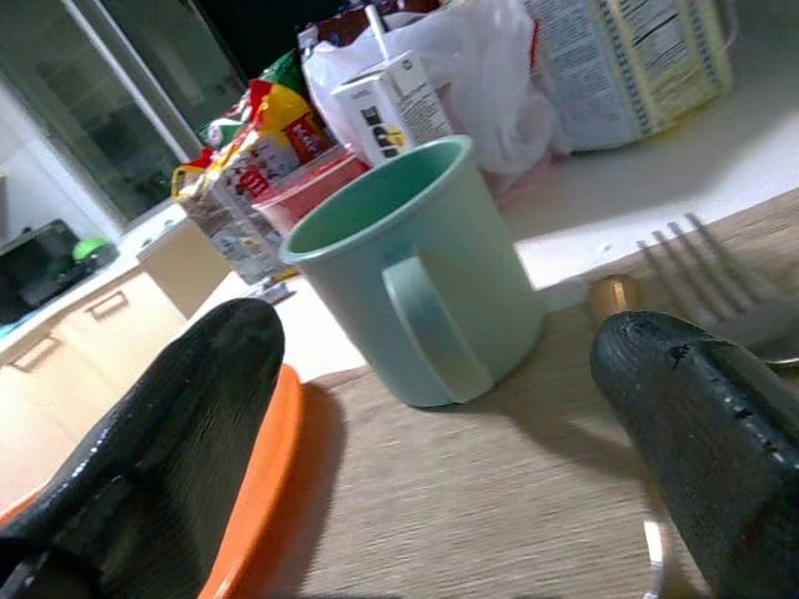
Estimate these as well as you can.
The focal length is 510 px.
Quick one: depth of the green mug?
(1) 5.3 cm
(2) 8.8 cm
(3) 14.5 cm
(3)

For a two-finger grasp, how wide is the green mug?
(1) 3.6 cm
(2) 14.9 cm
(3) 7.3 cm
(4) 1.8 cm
(3)

